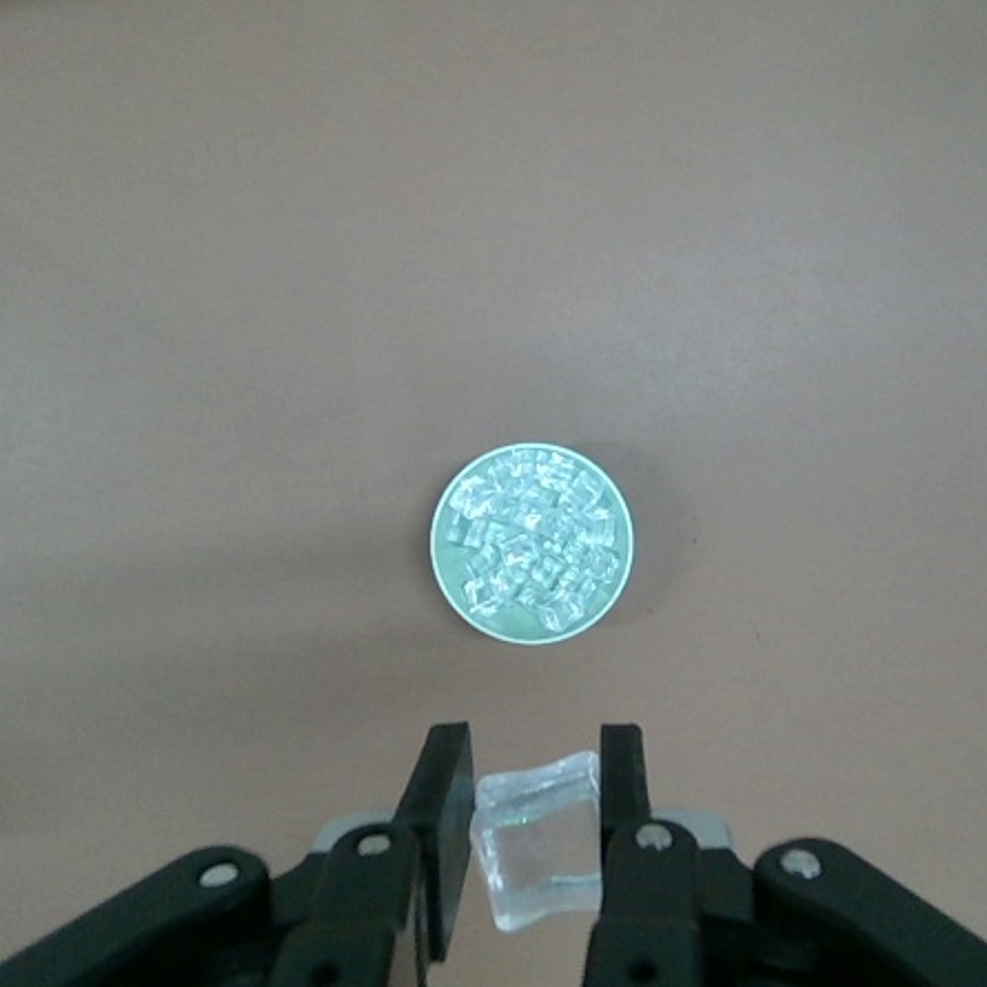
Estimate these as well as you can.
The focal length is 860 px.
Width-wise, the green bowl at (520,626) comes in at 5.4 inches.
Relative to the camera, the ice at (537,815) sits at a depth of 6.4 inches.
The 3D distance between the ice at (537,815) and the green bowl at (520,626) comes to 16.9 inches.
